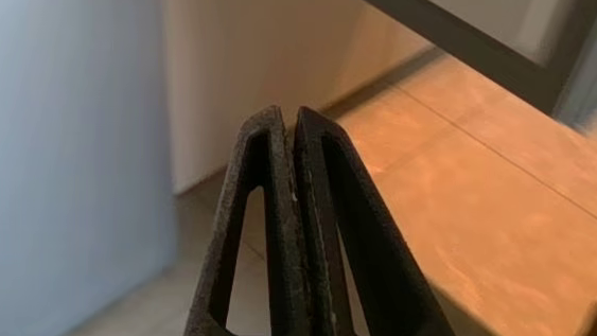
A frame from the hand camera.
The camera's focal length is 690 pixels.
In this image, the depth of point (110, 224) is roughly 105.2 cm.
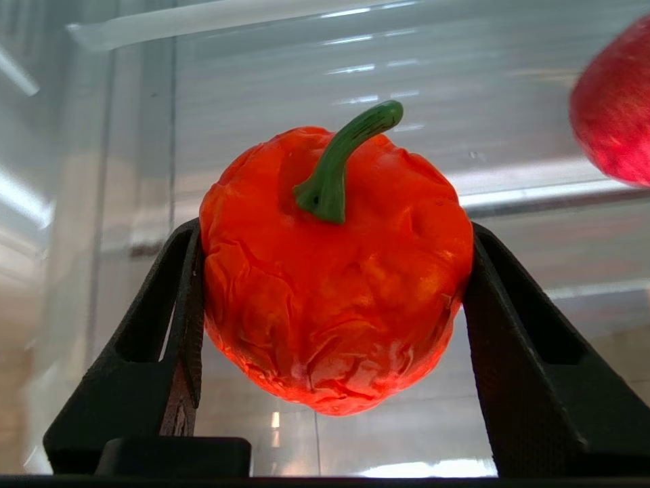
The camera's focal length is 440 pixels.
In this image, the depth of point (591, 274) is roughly 30.2 cm.
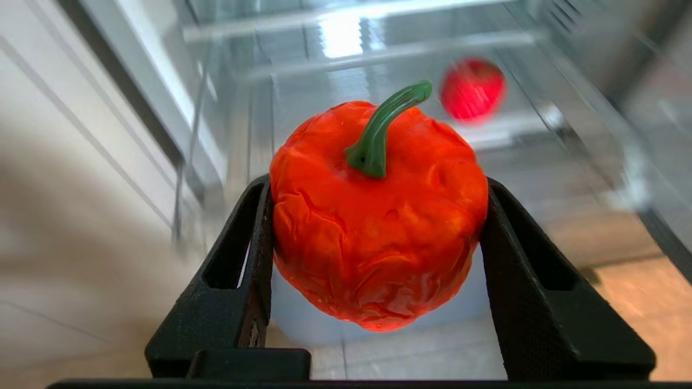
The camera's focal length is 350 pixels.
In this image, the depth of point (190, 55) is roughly 36.8 cm.
